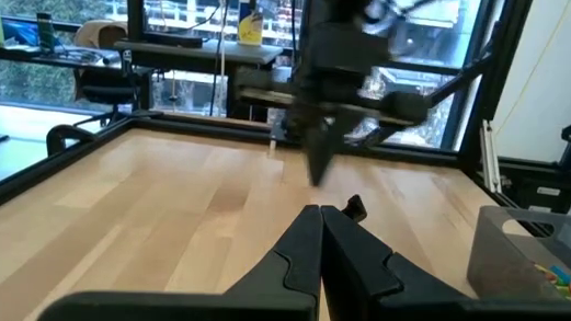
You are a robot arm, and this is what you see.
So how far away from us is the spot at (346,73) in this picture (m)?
Around 0.296 m.
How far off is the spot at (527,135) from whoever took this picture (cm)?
Looks like 85.3 cm.
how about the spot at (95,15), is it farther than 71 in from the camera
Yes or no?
Yes.
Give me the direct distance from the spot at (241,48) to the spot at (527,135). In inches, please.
I'd say 34.0 in.
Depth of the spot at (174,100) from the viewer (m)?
Roughly 2.754 m from the viewpoint.
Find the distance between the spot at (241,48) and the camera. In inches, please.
Roughly 47.1 in from the viewpoint.
